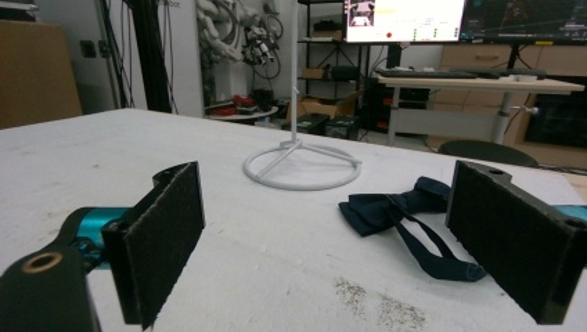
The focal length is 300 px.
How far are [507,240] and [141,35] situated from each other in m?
1.527

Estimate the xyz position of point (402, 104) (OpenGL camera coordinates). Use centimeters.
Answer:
(85.8, 48.2, -236.5)

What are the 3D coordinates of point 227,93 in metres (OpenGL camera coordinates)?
(-0.666, 0.737, -3.064)

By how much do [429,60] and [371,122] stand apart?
2.301 ft

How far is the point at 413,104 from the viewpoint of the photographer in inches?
94.80

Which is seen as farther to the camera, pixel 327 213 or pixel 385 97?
pixel 385 97

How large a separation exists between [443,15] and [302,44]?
6.369ft

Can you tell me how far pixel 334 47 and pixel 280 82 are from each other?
27.34 inches

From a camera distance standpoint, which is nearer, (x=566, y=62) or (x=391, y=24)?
(x=391, y=24)

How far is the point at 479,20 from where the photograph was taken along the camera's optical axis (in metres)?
1.516

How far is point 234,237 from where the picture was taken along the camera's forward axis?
0.737 feet

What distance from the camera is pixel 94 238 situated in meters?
0.068

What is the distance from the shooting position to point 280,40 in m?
3.287

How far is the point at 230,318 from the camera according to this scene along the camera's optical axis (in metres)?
0.158

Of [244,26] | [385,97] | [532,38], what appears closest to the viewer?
[532,38]

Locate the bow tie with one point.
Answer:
(398, 208)

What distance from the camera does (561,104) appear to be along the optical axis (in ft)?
6.579

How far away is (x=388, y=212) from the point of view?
23.1 centimetres
